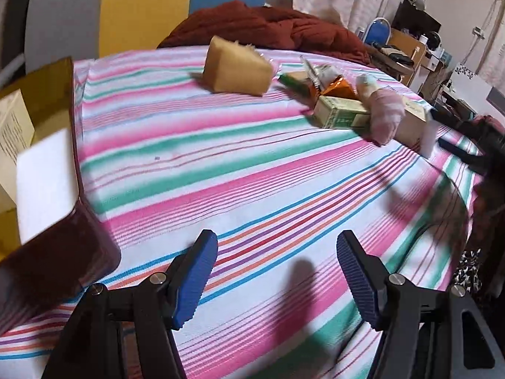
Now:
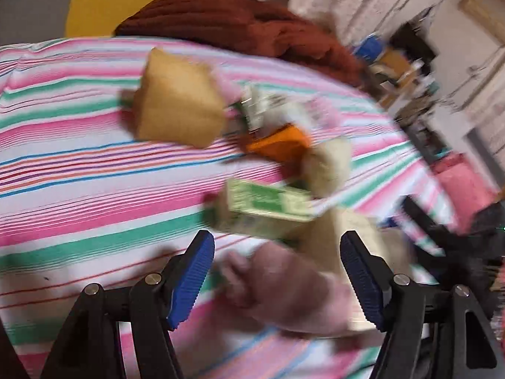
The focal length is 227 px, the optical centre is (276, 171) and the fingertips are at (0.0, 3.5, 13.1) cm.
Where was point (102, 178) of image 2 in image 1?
[196, 110]
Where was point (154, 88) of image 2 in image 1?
[224, 54]
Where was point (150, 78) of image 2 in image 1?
[219, 49]
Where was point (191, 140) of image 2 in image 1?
[254, 89]
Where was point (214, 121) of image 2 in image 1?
[268, 74]
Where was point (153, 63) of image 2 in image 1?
[217, 43]
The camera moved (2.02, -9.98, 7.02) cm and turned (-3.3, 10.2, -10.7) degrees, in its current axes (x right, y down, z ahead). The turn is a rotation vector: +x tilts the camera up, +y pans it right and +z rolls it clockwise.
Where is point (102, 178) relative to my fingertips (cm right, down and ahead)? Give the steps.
Match in image 1: (196, 110)
Lens distortion: too large to triangulate
Depth ≈ 13.3 cm
Right of the camera ≈ -12.9 cm
Down from the camera ≈ 0.6 cm
Offset = (right, down, depth) - fingertips = (-12.9, 0.6, 13.3) - (0.0, 3.5, 13.1) = (-12.9, -2.9, 0.2) cm
Would closing now pinch that exact spot? no
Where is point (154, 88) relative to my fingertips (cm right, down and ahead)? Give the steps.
Match in image 1: (224, 54)
Lens distortion: too large to triangulate
Depth ≈ 14.6 cm
Right of the camera ≈ -9.1 cm
Down from the camera ≈ -6.2 cm
Offset = (right, down, depth) - fingertips = (-9.1, -6.2, 14.6) - (0.0, 3.5, 13.1) = (-9.1, -9.7, 1.5) cm
Would closing now pinch that exact spot? no
